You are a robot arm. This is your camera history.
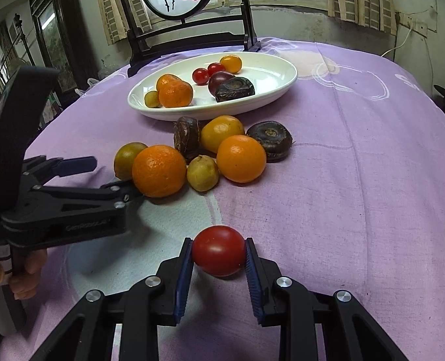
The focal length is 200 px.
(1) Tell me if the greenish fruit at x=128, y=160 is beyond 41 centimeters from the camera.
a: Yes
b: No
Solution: b
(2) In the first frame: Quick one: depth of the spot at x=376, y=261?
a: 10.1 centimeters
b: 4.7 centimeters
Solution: a
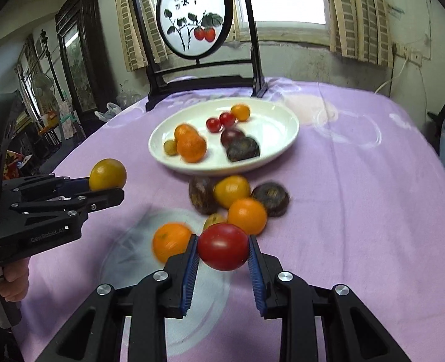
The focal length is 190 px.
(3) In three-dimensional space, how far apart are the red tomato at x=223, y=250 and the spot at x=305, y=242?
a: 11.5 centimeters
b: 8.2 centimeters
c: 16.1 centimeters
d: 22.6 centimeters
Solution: a
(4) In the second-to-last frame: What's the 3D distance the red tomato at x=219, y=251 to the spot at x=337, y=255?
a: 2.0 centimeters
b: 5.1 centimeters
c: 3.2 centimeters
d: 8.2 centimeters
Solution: d
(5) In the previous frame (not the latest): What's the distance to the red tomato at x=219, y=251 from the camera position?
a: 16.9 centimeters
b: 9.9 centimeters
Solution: b
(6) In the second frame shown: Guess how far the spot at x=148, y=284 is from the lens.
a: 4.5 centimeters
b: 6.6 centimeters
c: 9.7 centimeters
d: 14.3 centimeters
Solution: b
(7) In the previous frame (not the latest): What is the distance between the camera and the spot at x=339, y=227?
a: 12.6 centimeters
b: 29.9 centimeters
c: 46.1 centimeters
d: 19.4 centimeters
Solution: a
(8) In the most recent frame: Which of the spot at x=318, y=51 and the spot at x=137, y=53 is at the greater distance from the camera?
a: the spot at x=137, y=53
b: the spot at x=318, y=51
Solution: a
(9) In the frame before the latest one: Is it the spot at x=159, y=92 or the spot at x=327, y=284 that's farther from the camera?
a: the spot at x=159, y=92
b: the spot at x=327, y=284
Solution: a
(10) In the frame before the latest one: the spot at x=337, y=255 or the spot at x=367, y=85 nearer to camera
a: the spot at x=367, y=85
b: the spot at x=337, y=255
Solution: b
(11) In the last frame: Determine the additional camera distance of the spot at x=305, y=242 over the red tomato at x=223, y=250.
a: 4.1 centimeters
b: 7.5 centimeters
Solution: b
